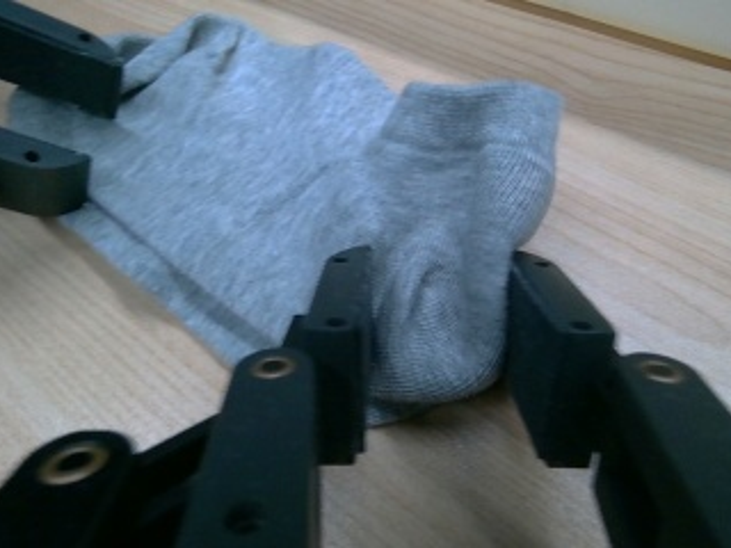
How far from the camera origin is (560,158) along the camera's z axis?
0.134 meters

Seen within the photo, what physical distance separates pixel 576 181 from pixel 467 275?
5.9cm

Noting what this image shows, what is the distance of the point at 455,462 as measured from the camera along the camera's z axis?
0.322 feet

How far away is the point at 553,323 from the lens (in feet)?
0.226

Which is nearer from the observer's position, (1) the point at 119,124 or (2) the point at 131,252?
(2) the point at 131,252

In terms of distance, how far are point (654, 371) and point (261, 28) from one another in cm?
18.1

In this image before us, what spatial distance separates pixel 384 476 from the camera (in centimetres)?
9.9

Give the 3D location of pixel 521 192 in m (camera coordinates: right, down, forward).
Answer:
(0.029, -0.015, 0.091)

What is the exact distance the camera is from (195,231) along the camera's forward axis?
0.397 ft

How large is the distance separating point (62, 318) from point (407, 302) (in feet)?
0.311

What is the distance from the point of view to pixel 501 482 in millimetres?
95

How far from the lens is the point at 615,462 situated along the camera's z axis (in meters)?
0.063

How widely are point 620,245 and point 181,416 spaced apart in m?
0.110

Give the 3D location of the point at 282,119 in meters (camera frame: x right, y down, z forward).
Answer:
(-0.023, -0.043, 0.140)

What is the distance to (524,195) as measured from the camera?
0.091m

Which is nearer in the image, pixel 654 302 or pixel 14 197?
pixel 654 302

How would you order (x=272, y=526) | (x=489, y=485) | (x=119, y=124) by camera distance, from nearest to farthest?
1. (x=272, y=526)
2. (x=489, y=485)
3. (x=119, y=124)

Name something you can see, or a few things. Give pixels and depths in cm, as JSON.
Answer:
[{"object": "sock", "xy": [254, 172], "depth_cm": 13.0}]
